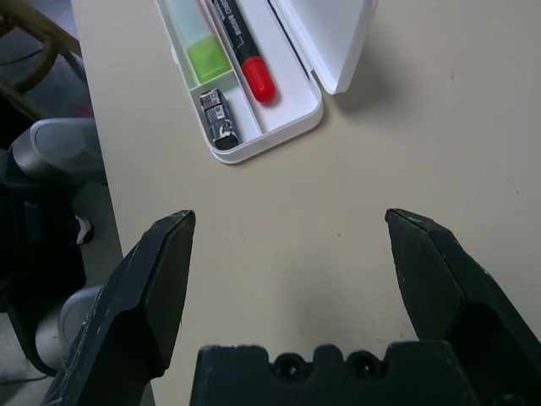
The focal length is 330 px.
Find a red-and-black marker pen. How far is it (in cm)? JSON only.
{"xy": [245, 48], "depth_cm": 24.3}
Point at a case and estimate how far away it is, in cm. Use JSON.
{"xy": [307, 38], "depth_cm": 23.0}
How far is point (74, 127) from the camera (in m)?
0.445
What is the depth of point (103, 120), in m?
0.273
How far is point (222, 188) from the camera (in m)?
0.231
